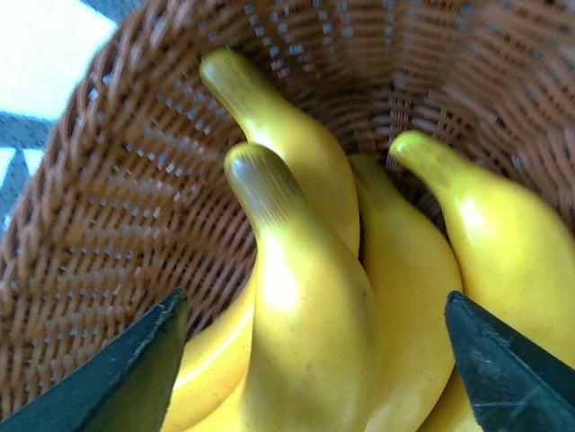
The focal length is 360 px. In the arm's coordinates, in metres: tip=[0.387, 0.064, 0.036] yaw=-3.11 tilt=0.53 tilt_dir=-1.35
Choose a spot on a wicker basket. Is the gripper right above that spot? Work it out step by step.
Wicker basket: pixel (127, 216)
Spot straight below the gripper: (315, 300)
Gap right in the picture: about -0.083 m
Gap up in the picture: about 0.023 m
Picture right, in the arm's axes = (cos(yaw), sin(yaw)) = (cos(-3.11), sin(-3.11)) = (-1.000, -0.032)
Picture up, in the arm's axes = (-sin(yaw), cos(yaw)) = (0.032, -1.000)
Move = gap right * picture right + gap up * picture up = -0.083 * (-1.000, -0.032) + 0.023 * (0.032, -1.000) = (0.084, -0.020) m
Goal = tip + move = (0.387, 0.064) + (0.084, -0.020) = (0.471, 0.044) m
Length of the move = sqrt(0.084^2 + (-0.020)^2) = 0.086 m
Lined up (within 0.02 m)? 0.086 >= 0.02, so no
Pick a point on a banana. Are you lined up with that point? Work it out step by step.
Banana: pixel (514, 245)
Spot straight below the gripper: (315, 300)
Gap right in the picture: about 0.068 m
Gap up in the picture: about 0.015 m
Picture right, in the arm's axes = (cos(yaw), sin(yaw)) = (cos(-3.11), sin(-3.11)) = (-1.000, -0.032)
Picture up, in the arm's axes = (-sin(yaw), cos(yaw)) = (0.032, -1.000)
Move = gap right * picture right + gap up * picture up = 0.068 * (-1.000, -0.032) + 0.015 * (0.032, -1.000) = (-0.068, -0.017) m
Goal = tip + move = (0.387, 0.064) + (-0.068, -0.017) = (0.319, 0.047) m
Length of the move = sqrt((-0.068)^2 + (-0.017)^2) = 0.070 m
Lined up (within 0.02 m)? 0.070 >= 0.02, so no
